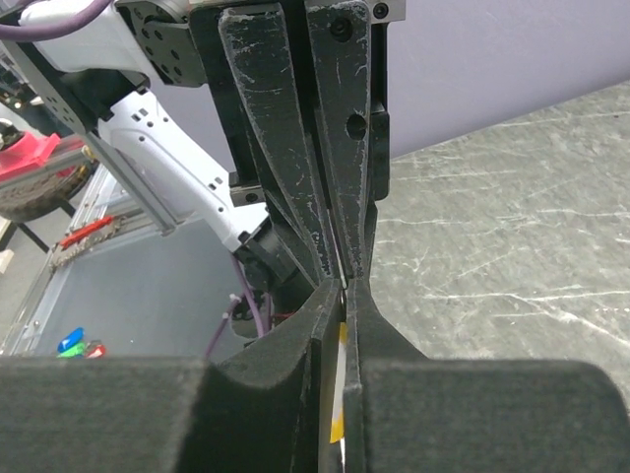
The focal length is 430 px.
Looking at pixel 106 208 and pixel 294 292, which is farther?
pixel 106 208

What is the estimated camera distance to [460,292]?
0.521 m

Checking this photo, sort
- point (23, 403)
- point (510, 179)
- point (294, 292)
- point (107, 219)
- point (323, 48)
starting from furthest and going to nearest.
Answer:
1. point (107, 219)
2. point (510, 179)
3. point (294, 292)
4. point (323, 48)
5. point (23, 403)

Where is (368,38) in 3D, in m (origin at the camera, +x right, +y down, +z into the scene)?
(0.018, -0.067, 0.144)

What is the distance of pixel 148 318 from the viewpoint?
0.690 meters

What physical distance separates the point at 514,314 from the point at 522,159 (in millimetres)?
288

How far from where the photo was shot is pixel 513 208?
0.581 meters

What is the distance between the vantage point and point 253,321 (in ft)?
1.937

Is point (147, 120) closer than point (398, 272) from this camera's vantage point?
Yes

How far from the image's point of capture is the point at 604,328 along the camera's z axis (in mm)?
424

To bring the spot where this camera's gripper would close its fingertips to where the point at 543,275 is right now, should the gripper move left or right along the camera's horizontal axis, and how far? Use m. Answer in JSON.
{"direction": "right", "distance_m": 0.269}

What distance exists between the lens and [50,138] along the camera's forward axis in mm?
1283

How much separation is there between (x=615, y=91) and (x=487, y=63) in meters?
0.225

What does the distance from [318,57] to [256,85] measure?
23 mm

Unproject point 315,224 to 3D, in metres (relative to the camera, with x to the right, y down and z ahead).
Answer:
(0.001, -0.004, 0.155)

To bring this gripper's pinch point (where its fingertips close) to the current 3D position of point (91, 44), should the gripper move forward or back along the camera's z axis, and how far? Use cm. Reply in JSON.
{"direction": "forward", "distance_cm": 20.7}

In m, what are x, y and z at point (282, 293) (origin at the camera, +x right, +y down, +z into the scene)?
(-0.040, 0.070, 0.539)

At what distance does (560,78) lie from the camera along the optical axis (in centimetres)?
71.9

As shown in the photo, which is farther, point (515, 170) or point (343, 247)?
point (515, 170)

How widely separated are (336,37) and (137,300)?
2.238ft

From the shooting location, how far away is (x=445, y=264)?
0.557 meters

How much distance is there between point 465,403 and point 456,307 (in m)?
0.510

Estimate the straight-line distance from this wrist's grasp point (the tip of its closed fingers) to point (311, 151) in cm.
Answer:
5.0

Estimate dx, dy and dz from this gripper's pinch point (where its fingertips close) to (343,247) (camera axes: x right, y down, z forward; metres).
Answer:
(0.001, -0.014, 0.007)

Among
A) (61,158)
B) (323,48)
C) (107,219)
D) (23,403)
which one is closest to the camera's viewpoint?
(23,403)

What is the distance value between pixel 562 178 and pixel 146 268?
69.7cm

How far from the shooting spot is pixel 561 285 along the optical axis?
47.5 centimetres
